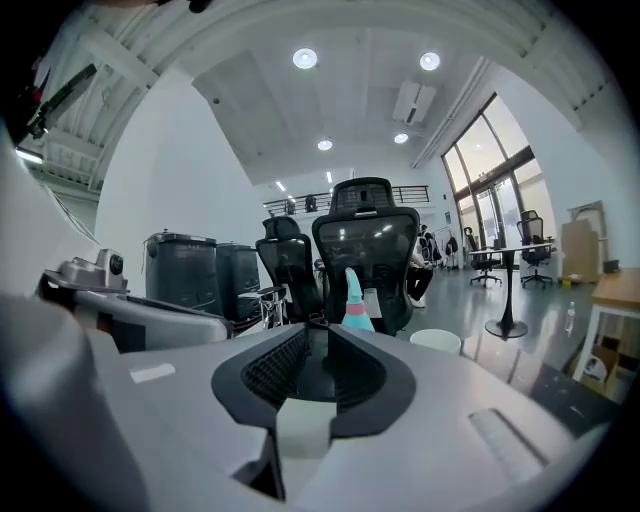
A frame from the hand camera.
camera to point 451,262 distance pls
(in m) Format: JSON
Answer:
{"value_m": 3.99}
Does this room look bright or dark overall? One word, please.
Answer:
Bright
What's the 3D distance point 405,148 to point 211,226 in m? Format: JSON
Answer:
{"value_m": 6.85}
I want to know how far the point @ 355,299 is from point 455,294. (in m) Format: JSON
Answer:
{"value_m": 3.02}
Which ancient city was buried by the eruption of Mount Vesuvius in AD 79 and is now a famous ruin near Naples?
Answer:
Pompeii
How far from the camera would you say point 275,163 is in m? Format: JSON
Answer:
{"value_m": 5.48}
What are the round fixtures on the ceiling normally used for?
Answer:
They are used to light up the room.
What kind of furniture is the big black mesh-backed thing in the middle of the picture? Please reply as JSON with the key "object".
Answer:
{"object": "office chair"}
